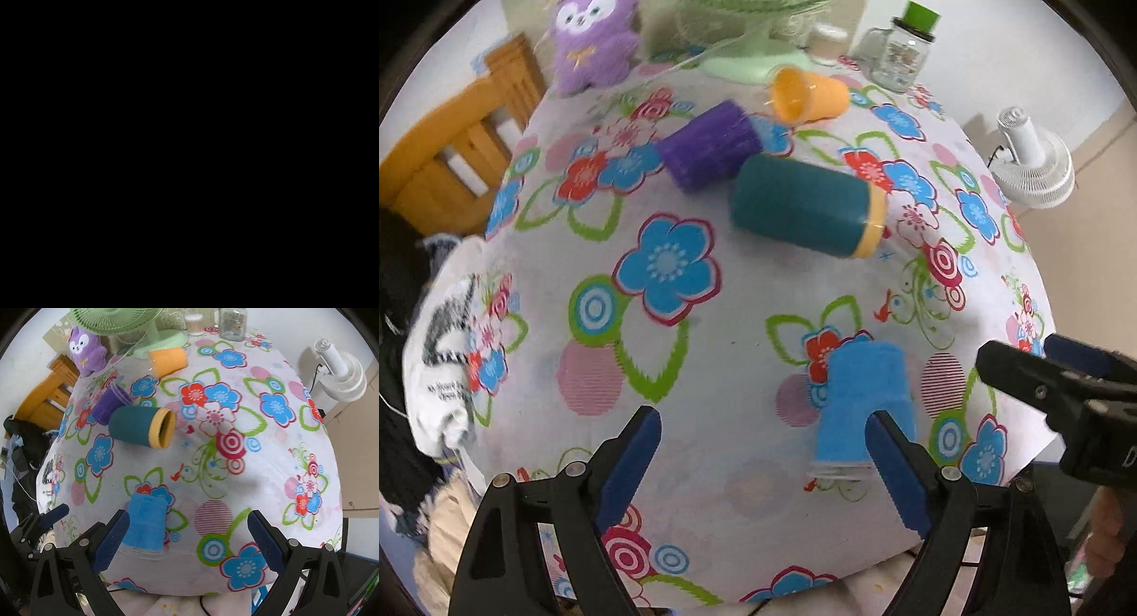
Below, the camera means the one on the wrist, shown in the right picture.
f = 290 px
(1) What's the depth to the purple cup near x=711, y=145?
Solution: 186 mm
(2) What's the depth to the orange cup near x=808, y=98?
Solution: 222 mm
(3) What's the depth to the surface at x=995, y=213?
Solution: 291 mm
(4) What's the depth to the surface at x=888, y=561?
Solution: 179 mm
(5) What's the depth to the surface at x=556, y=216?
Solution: 214 mm
